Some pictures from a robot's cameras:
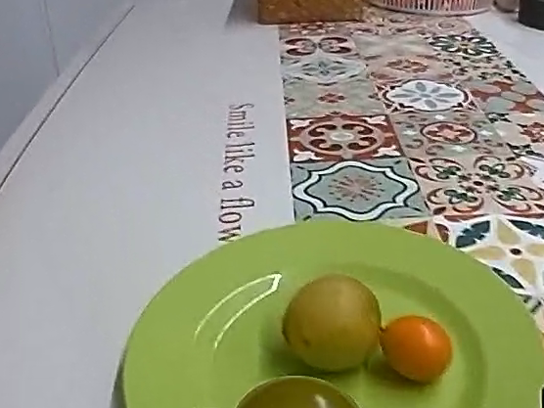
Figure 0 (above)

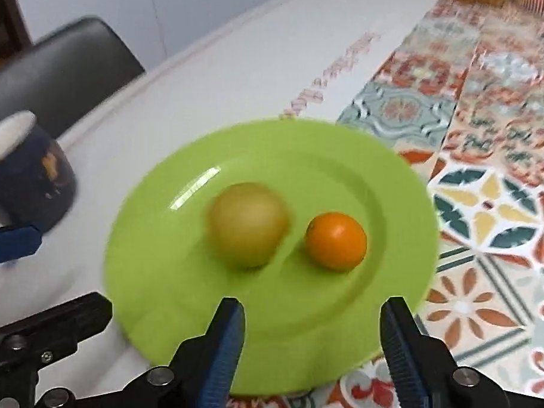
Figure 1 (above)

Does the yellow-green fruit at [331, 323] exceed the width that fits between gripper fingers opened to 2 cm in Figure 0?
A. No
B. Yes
B. Yes
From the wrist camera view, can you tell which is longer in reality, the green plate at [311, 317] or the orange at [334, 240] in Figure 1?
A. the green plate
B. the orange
A. the green plate
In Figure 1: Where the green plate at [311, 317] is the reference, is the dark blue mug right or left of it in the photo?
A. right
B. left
B. left
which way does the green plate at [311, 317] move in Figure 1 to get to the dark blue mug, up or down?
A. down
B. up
B. up
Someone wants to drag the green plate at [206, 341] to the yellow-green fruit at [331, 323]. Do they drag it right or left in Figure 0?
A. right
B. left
A. right
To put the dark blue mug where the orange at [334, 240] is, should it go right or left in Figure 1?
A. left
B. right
B. right
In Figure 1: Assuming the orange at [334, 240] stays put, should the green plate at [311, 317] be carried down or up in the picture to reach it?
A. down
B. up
B. up
